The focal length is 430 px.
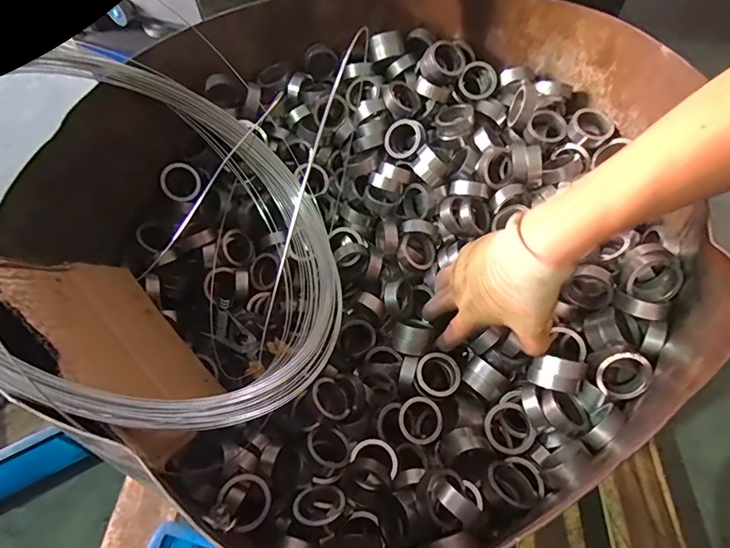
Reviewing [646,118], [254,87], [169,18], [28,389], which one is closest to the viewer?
[28,389]

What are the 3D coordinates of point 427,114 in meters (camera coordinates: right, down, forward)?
(0.076, -0.193, 0.526)

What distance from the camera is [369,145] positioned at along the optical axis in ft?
1.739

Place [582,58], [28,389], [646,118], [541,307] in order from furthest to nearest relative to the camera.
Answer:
1. [582,58]
2. [646,118]
3. [541,307]
4. [28,389]

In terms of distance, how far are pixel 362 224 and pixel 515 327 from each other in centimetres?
22.5

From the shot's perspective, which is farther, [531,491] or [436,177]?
[436,177]

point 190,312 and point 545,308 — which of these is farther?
point 190,312

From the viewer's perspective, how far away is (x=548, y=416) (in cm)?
37.4

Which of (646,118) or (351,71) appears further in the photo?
(351,71)

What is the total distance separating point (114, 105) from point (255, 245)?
201mm

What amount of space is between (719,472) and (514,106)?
679mm

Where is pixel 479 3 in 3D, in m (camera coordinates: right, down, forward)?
(0.133, -0.315, 0.512)

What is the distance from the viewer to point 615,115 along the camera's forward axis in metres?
0.467

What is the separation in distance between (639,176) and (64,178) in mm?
467

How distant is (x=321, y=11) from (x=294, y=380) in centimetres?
44.2

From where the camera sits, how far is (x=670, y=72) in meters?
0.398

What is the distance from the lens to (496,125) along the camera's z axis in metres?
0.517

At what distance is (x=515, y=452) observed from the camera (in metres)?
0.385

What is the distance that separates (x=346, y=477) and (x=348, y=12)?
52.7 centimetres

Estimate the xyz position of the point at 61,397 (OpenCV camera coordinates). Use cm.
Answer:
(-17.1, 6.9, 24.3)

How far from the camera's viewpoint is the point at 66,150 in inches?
15.79

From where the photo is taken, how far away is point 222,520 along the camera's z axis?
331 millimetres

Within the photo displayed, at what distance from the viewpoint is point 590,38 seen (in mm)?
460
